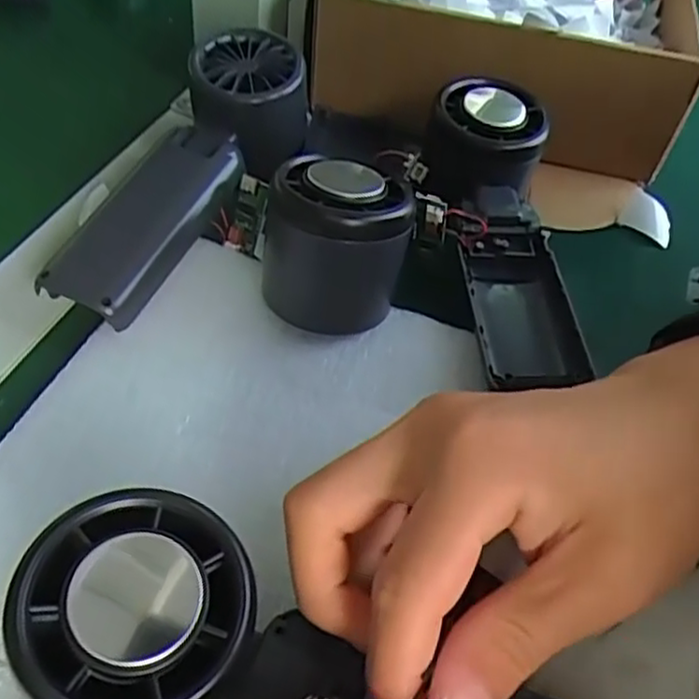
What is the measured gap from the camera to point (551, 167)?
0.392 meters

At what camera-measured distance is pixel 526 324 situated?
297mm

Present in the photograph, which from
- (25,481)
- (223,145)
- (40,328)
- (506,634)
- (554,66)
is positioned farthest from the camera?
(554,66)

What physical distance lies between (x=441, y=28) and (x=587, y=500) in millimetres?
270

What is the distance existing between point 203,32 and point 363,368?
224mm

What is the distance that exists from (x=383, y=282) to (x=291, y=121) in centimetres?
9.8

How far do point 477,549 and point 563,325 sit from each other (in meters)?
0.154

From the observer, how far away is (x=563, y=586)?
0.168m

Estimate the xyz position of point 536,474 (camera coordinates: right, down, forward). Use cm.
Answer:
(4.4, 2.9, 16.7)

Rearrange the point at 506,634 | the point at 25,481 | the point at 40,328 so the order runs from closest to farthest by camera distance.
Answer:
the point at 506,634, the point at 25,481, the point at 40,328

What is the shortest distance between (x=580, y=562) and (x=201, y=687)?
9.2cm

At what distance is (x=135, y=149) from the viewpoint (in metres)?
0.370

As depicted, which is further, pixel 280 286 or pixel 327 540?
pixel 280 286

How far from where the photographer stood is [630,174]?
389 mm

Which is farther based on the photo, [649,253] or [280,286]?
[649,253]

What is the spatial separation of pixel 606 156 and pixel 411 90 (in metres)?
0.112

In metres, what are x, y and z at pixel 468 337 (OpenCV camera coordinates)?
(0.049, -0.005, 0.294)

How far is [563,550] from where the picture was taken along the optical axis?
0.171 m

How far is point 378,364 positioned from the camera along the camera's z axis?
0.919 ft

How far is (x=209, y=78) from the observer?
1.067ft

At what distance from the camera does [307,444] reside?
0.258 m

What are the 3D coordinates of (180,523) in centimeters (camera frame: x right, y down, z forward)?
(-4.2, 4.3, 17.6)

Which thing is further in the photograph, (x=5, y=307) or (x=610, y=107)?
(x=610, y=107)
